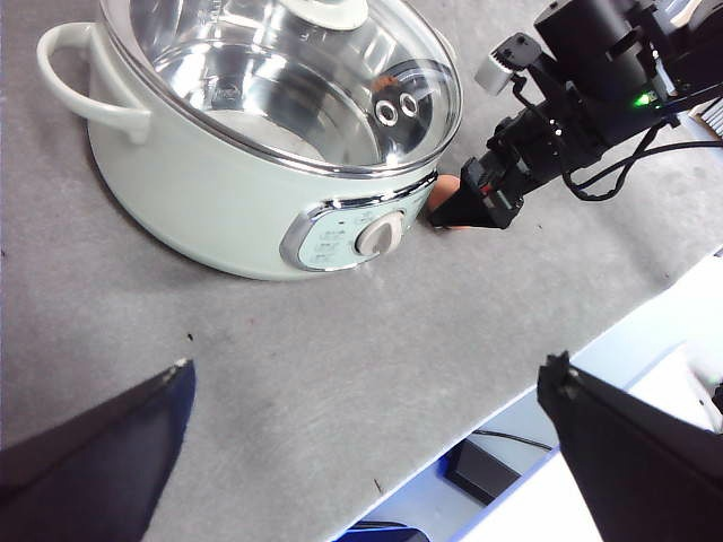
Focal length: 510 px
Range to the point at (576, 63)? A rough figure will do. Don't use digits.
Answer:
Thirty-four centimetres
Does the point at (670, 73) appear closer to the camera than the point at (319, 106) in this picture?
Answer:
Yes
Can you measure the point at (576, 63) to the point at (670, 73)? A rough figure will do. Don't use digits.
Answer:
Six centimetres
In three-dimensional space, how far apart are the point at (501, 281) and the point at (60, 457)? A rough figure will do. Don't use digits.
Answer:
Forty-five centimetres
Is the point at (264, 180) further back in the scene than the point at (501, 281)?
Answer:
No
